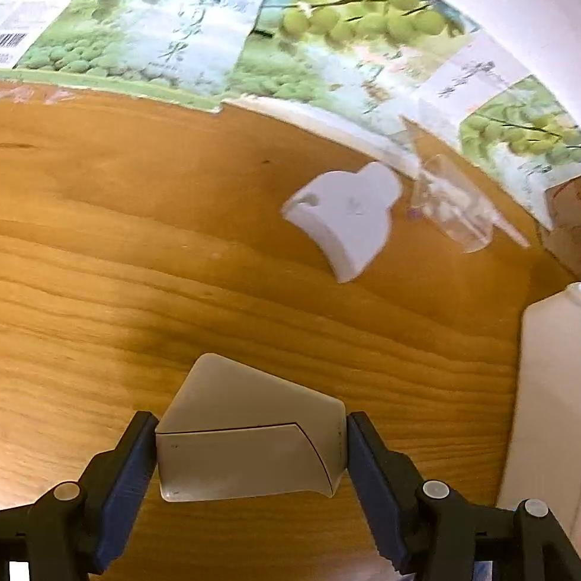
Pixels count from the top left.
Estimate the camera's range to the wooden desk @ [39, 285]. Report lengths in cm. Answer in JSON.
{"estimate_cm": 15.6}
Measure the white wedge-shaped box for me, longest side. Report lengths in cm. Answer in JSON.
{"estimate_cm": 5.7}
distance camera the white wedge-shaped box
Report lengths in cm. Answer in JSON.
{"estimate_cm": 10.1}
